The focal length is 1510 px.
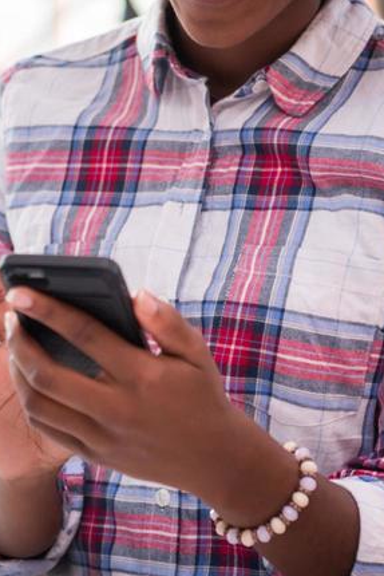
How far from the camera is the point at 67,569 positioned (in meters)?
1.21

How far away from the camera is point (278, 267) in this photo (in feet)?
3.79

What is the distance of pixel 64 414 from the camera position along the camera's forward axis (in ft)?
3.03

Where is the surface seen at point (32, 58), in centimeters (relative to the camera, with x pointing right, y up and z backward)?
(-15, 21, -138)

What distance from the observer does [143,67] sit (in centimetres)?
131

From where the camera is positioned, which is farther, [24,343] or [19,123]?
[19,123]

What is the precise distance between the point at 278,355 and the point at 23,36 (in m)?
6.25

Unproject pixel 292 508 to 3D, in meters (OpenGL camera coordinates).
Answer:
(0.06, -0.14, -0.98)

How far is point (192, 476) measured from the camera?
93cm

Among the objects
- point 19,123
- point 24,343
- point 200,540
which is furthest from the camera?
point 19,123

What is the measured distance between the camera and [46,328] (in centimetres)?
89

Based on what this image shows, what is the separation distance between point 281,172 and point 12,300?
0.40m

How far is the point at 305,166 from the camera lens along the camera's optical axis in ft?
3.87

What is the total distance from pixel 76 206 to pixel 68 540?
276 millimetres

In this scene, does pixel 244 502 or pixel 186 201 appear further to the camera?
pixel 186 201

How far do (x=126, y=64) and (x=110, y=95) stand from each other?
0.13 feet

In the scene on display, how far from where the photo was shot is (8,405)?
3.58 feet

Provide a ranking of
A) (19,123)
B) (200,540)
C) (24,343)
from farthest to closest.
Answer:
(19,123)
(200,540)
(24,343)

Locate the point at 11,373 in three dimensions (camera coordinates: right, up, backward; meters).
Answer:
(-0.12, -0.05, -0.98)

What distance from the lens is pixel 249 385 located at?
1140 mm

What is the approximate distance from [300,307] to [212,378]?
9.9 inches

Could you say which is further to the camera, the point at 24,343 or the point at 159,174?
the point at 159,174

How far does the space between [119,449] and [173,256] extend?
0.30 m
